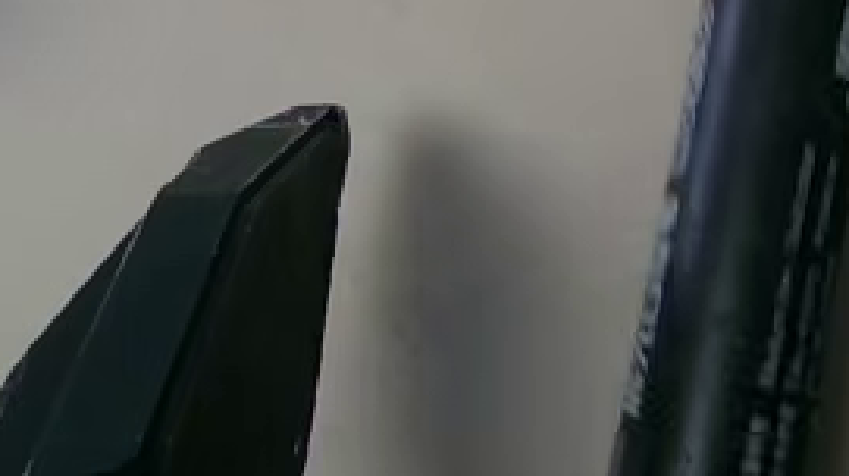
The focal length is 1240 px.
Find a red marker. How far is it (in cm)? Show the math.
Location: (769, 180)
Edge pixels: (666, 208), (845, 241)
Span in the image = sqrt((845 - 666)^2 + (241 - 208)^2) = 182 px
Actual span ≈ 1.7 cm
Distance from the camera = focal length * actual span / span in the image = 1240 * 1.7 / 182 = 11.6 cm
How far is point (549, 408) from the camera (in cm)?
11.9
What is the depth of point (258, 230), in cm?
9.6
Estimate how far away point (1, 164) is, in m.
0.134
